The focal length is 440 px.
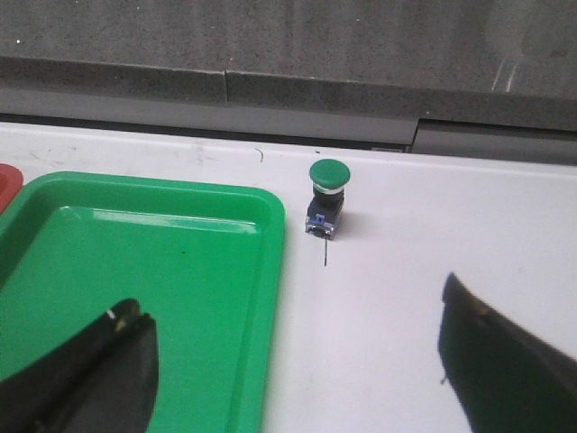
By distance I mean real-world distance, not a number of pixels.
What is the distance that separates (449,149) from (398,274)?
21.4 cm

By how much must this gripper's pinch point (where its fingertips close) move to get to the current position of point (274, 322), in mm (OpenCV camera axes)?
(-12, 66, 256)

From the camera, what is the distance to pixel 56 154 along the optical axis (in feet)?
1.725

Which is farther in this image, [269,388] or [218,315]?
[218,315]

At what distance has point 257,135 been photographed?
57.0cm

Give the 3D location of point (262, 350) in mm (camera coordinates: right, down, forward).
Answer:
(-17, 105, 325)

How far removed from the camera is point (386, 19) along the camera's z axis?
0.611 meters

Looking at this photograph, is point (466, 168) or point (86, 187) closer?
point (86, 187)

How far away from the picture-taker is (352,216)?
47.0cm

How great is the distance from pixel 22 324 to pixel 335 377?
0.256 m

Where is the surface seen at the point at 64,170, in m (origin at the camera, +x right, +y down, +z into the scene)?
(-0.226, -0.036, 0.457)

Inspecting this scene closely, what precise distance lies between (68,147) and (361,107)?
350mm

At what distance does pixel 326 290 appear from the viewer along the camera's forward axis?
399 millimetres

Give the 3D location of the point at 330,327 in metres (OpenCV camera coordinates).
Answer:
(0.037, 0.101, 0.372)

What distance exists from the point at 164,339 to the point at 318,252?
0.161 meters

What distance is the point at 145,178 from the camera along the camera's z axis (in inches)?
17.92

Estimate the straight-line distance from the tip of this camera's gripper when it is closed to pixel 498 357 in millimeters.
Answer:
48

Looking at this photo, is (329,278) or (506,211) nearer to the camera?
(329,278)

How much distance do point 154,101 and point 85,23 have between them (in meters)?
0.145

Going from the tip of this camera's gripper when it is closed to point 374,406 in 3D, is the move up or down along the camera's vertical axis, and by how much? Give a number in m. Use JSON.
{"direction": "down", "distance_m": 0.115}

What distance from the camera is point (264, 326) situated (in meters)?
0.339

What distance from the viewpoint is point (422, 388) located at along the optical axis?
33.9 cm

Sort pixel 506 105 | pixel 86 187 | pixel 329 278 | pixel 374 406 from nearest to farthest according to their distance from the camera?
1. pixel 374 406
2. pixel 329 278
3. pixel 86 187
4. pixel 506 105

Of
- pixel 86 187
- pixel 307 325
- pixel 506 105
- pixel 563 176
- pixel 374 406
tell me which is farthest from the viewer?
pixel 563 176

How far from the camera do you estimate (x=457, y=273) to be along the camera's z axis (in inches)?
16.51

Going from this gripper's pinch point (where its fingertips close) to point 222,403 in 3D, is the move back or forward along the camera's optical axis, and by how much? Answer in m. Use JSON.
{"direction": "forward", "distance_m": 0.206}

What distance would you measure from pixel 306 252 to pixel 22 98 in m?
0.407
